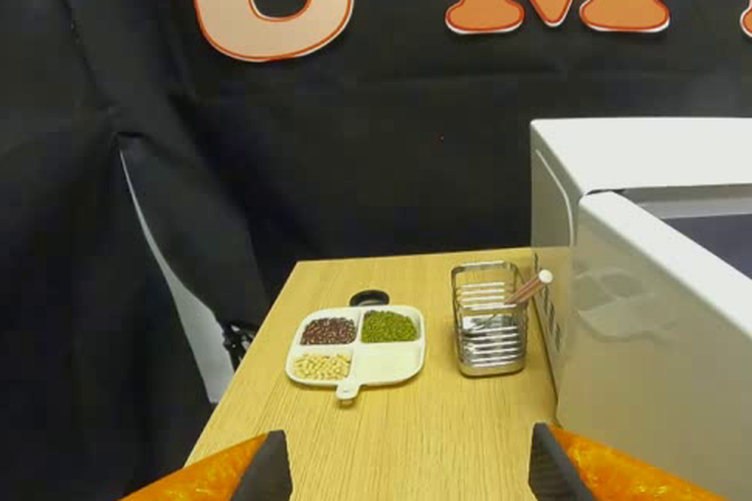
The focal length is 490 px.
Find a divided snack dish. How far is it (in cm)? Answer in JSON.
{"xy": [376, 363], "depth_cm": 52.6}
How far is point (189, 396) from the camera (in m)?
1.011
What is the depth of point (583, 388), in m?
0.347
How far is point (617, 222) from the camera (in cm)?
28.6
